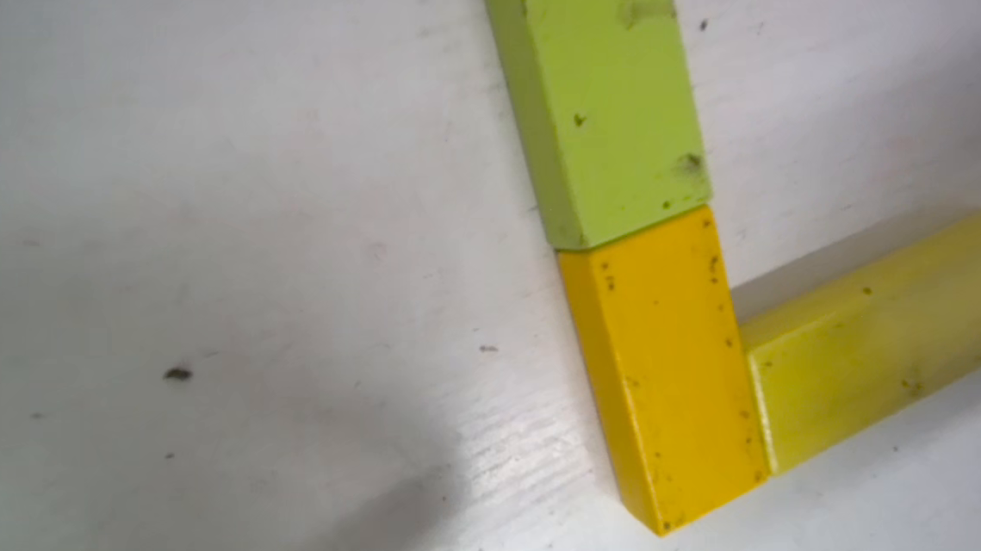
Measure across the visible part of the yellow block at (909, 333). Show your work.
Actual size ≈ 3.1 cm
Edge pixels: (875, 261), (936, 390)
Size in pixels = √((936 − 875)² + (390 − 261)²) = 143 px
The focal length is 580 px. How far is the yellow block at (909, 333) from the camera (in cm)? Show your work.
Depth = focal length × actual size ÷ size in pixels = 580 × 3.1 ÷ 143 = 12.6 cm
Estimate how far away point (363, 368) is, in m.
0.11
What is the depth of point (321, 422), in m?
0.11
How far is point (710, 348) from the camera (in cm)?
11.6
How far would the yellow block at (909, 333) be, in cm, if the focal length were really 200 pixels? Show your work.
Depth = focal length × actual size ÷ size in pixels = 200 × 3.1 ÷ 143 = 4.3 cm
